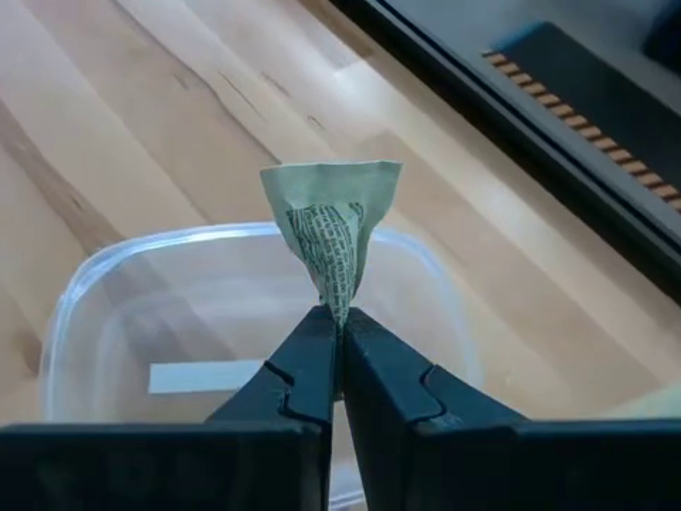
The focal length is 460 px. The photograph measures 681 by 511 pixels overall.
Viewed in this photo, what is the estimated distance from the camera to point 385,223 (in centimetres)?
25.0

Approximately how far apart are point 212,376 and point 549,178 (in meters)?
0.228

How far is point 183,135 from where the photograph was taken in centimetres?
24.6

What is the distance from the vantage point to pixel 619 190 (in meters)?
0.284

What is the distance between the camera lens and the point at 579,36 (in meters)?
2.053

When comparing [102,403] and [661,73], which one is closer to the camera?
[102,403]

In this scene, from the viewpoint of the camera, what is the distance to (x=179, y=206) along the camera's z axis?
22.4 cm

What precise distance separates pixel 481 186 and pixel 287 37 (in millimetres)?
160

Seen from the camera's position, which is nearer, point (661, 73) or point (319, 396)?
point (319, 396)

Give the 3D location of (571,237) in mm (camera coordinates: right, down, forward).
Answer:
(132, -10, 277)

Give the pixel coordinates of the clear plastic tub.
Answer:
(107,307)

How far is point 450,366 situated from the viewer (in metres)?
0.217

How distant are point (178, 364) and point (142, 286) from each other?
0.130 ft

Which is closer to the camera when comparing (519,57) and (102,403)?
(102,403)

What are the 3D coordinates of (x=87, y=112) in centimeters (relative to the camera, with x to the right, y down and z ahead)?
(-13.7, -7.7, 23.7)

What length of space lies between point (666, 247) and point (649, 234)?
0.011 meters

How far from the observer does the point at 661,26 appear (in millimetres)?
2016

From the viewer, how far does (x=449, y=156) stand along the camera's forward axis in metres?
0.287
